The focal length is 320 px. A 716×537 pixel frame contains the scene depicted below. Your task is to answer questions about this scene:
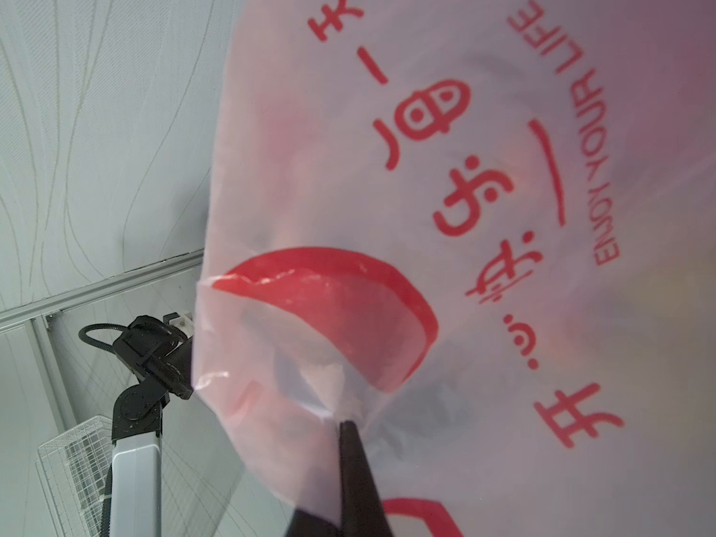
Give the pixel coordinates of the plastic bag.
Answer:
(508,189)

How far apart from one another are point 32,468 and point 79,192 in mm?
506

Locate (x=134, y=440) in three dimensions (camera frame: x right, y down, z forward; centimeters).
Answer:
(-29.8, 21.5, 40.3)

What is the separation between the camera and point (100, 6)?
0.309m

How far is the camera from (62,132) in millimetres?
386

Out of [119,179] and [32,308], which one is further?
[32,308]

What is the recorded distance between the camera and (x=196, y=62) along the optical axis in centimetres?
42.5

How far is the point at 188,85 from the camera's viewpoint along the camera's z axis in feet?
1.460

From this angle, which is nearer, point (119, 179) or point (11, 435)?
point (119, 179)

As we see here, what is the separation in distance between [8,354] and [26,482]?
0.781 feet

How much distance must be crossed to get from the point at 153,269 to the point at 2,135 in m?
0.470

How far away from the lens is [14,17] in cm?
27.6

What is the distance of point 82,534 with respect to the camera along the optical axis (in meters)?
0.521

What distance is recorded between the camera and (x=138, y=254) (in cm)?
71.8

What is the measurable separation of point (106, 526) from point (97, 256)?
18.97 inches

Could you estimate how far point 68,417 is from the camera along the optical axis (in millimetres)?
608

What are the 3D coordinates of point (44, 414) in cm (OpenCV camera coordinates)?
(-63.3, 27.6, 59.4)

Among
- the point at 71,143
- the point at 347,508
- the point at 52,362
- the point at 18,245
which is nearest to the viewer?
the point at 347,508
